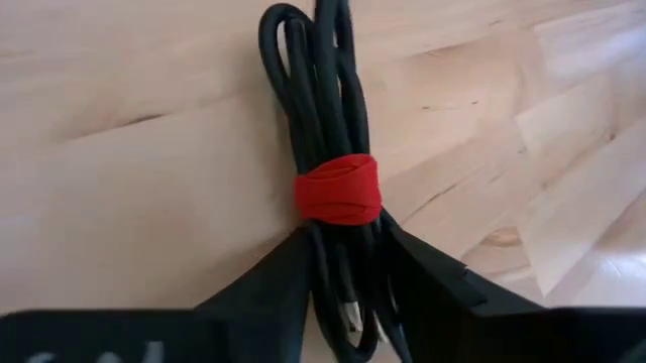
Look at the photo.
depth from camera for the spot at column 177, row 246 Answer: The spot at column 177, row 246 is at a depth of 8.4 cm.
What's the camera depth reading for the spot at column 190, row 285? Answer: Measured from the camera, the spot at column 190, row 285 is 8.4 cm away.
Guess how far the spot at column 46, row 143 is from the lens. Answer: The z-distance from the camera to the spot at column 46, row 143 is 7.3 cm.
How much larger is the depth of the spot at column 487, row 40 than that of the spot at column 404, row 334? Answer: In this image, the spot at column 487, row 40 is behind the spot at column 404, row 334 by roughly 7.1 cm.
